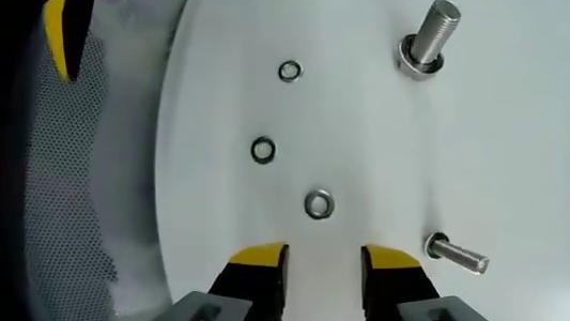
Question: Which half of the picture would contain the small bolt located at (456, 255), right or left, after a flip that keeps the top and bottom edges where they are?
Answer: Left.

Question: To make 'the washers located at (319, 203) is ___ the camera than the small bolt located at (456, 255)' false, which would you put in the blank, closer to or farther from?
Answer: Closer to.

Question: If a detector's box slid from the small bolt located at (456, 255) onto the washers located at (319, 203) by mistake, did it slide right or left?
Answer: Left.

Question: From the camera's viewpoint, should the threaded large bolt located at (428, 37) be moved left or right to close the sideways gap to the washers located at (319, 203)?
Answer: Left.

Question: Dragging the threaded large bolt located at (428, 37) to the right in the image: toward the centre or away from the centre?
Answer: Away from the centre.

